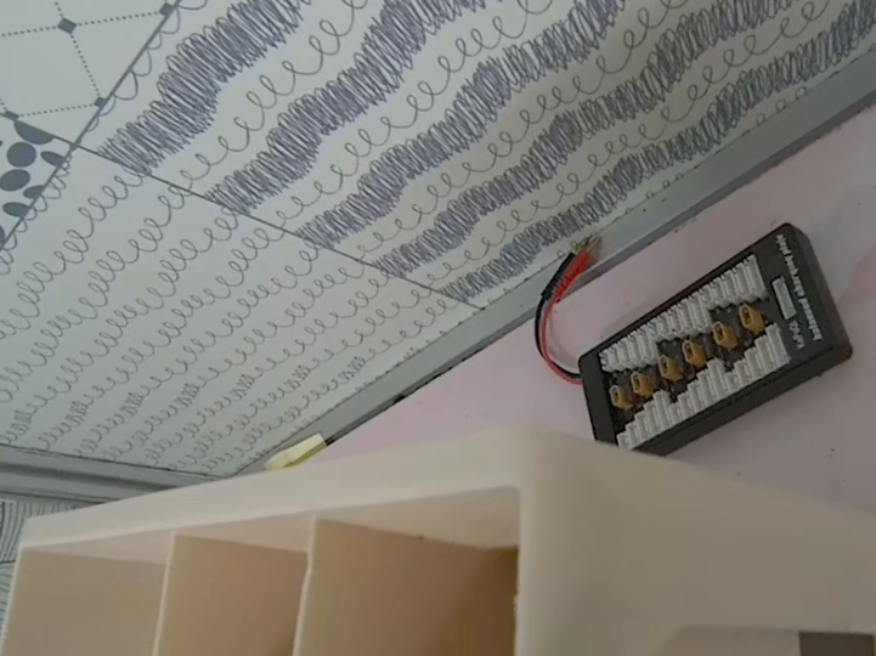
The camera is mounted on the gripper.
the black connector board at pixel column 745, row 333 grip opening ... 6.8 centimeters
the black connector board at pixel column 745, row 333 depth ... 40.2 centimeters
